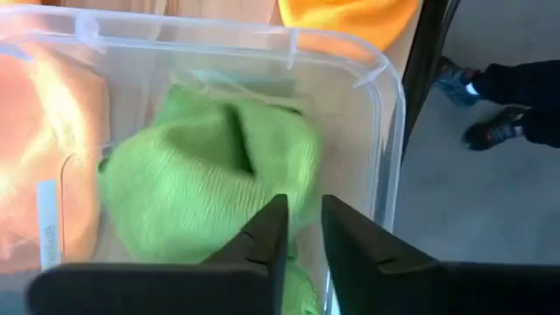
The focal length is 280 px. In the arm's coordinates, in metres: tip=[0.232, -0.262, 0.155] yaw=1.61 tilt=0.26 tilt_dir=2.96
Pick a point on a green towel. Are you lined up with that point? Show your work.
Green towel: pixel (211, 178)
Spot straight below the gripper: (283, 164)
Gap right in the image: about -0.048 m
Gap up in the image: about 0.003 m
Image right, in the arm's axes = (cos(yaw), sin(yaw)) = (cos(1.61), sin(1.61)) = (-0.039, 0.999)
Image up, in the arm's axes = (-sin(yaw), cos(yaw)) = (-0.999, -0.039)
Move = gap right * image right + gap up * image up = -0.048 * (-0.039, 0.999) + 0.003 * (-0.999, -0.039) = (-0.001, -0.048) m
Goal = tip + move = (0.232, -0.262) + (-0.001, -0.048) = (0.231, -0.310) m
Distance to move = sqrt((-0.001)^2 + (-0.048)^2) = 0.048 m
Lined up (within 0.02 m)? 0.048 >= 0.02, so no
